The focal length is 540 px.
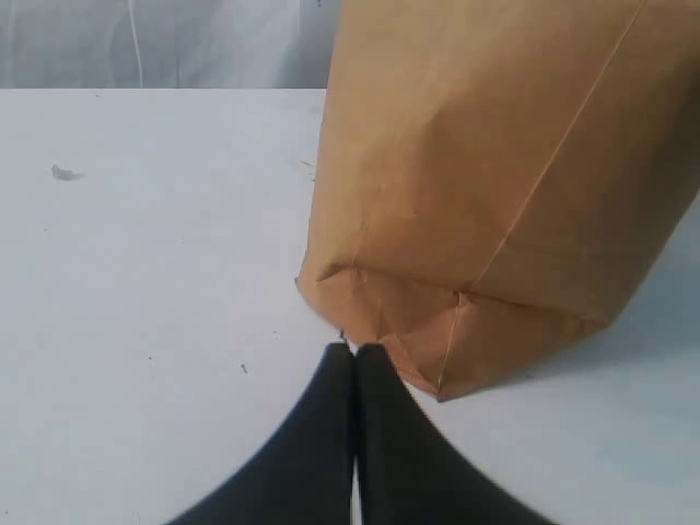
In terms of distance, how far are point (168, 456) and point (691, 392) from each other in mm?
328

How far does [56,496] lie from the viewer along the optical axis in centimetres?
24.1

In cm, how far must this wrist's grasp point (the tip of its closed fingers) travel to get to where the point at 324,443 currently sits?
4.3

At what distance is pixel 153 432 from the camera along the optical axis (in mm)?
274

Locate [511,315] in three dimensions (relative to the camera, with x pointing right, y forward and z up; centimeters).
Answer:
(9.3, 30.9, -4.4)

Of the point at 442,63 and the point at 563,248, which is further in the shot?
the point at 563,248

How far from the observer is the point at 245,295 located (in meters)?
0.374

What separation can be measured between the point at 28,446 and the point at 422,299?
20.7 centimetres

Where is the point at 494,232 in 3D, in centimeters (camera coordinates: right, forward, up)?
(6.9, 25.2, 0.3)

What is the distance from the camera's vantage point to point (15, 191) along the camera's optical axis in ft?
1.471

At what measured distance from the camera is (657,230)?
0.885ft

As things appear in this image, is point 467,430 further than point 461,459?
Yes

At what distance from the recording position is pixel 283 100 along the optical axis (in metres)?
0.726

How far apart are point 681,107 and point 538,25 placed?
0.246 feet

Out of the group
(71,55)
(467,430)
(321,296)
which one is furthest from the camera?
(71,55)

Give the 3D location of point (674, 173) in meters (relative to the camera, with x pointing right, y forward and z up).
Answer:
(0.148, 0.247, 0.030)

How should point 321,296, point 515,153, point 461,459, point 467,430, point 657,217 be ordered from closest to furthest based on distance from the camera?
1. point 461,459
2. point 515,153
3. point 657,217
4. point 467,430
5. point 321,296

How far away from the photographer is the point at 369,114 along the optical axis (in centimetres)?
27.5

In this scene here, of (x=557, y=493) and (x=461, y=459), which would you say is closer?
(x=461, y=459)

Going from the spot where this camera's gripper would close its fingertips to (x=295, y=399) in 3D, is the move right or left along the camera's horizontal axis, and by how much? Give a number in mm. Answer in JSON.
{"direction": "left", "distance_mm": 31}

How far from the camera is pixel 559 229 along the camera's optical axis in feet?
0.855

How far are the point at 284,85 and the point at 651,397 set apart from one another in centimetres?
61.1

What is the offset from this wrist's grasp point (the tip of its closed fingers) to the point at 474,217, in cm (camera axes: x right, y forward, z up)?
(5.8, 13.3, 4.2)

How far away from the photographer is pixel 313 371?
32.3cm

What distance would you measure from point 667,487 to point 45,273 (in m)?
0.399

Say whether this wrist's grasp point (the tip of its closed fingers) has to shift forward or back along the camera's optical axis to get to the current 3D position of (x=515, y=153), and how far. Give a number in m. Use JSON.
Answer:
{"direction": "forward", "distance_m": 0.109}

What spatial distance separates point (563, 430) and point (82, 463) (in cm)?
25.7
